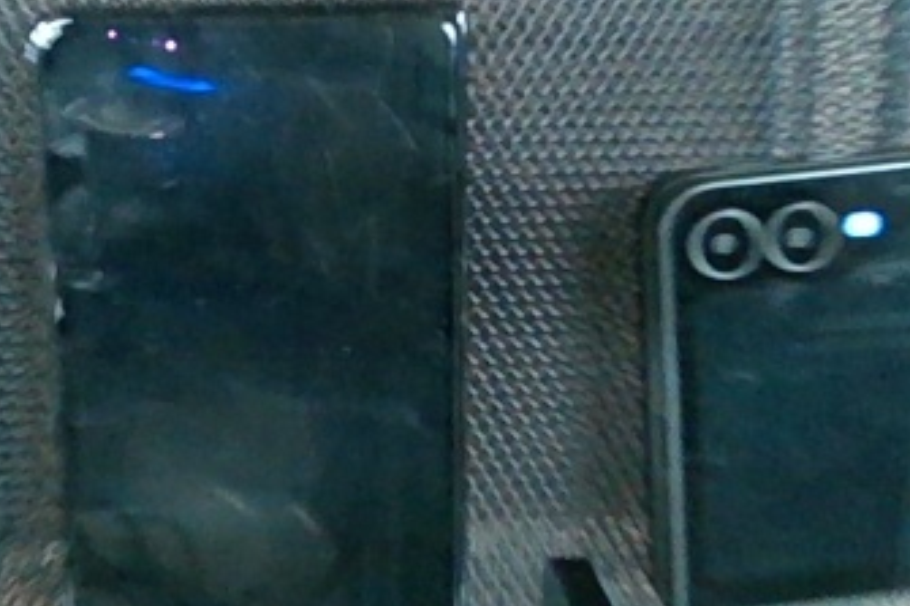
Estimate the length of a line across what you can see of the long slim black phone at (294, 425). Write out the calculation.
Actual size ≈ 6.7 cm
Edge pixels: (61, 425), (455, 425)
Size in the image = 455 − 61 = 394 px
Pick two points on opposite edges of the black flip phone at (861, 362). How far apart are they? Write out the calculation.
Actual size ≈ 8.2 cm
Edge pixels: (853, 157), (872, 603)
Size in the image = √((872 − 853)² + (603 − 157)²) = 446 px
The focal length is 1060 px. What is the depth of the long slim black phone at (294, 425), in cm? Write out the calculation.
Depth = focal length × actual size ÷ size in the image = 1060 × 6.7 ÷ 394 = 18.0 cm
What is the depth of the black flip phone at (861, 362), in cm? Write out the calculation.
Depth = focal length × actual size ÷ size in the image = 1060 × 8.2 ÷ 446 = 19.5 cm
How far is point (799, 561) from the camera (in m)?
0.19
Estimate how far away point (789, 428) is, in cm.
18.3
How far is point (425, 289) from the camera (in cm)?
17.6
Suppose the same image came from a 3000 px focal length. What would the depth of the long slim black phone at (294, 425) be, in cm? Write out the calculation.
Depth = focal length × actual size ÷ size in the image = 3000 × 6.7 ÷ 394 = 51.0 cm
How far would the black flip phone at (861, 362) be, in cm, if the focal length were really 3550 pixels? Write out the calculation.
Depth = focal length × actual size ÷ size in the image = 3550 × 8.2 ÷ 446 = 65.3 cm
